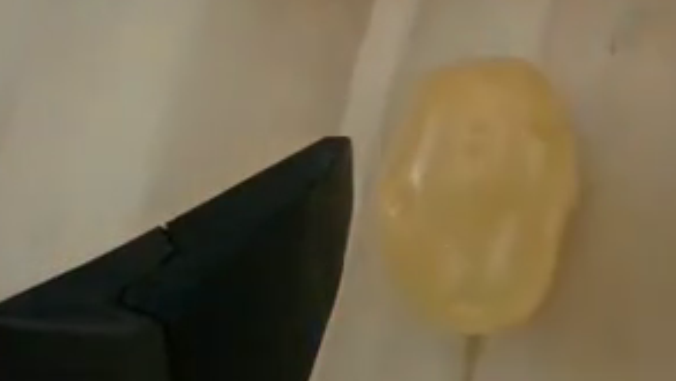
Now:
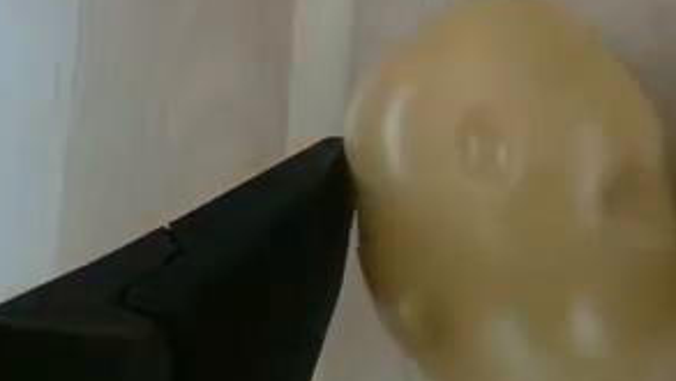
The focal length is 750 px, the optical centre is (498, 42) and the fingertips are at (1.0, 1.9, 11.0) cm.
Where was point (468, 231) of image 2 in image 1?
[455, 193]
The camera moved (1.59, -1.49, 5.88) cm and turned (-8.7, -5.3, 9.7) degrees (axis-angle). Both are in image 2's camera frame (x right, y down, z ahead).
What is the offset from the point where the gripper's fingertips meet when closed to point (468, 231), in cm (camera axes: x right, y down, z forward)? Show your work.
Match in image 1: (455, 193)
Lens distortion: small
Corrected for the turn = (455, 193) rotated by (8.7, 5.3, -9.7) degrees = (540, 77)
Disparity in y = 77 − 231 = -154 px
Pixels from centre = 77 − 42 = 35 px
Depth = (focal length × move down − pixels from centre × move ahead) ÷ disparity = (750 × (-1.49) − 35 × 5.88) ÷ (-154) = (-1117.5 − 205.8) ÷ (-154) = -1323.3 ÷ (-154) = 8.6 cm
Right of the camera = (x − centre x) × depth ÷ focal length = (468 − 498) × 8.6 ÷ 750 = -0.3 cm
Down from the camera = (y − centre y) × depth ÷ focal length = (231 − 42) × 8.6 ÷ 750 = 2.2 cm
From the fingertips = (right, down, depth) − fingertips = (-0.3, 2.2, 8.6) − (1.0, 1.9, 11.0) = (-1.3, 0.3, -2.4) cm
Would closing now pinch that exact spot? yes
